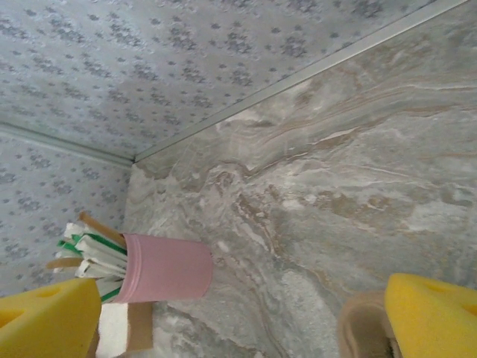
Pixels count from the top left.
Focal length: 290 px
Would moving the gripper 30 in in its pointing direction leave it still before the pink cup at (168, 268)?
Nope.
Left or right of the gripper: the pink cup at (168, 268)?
Left.
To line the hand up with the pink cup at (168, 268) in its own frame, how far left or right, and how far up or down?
Left by 4.4 in, down by 9.8 in.
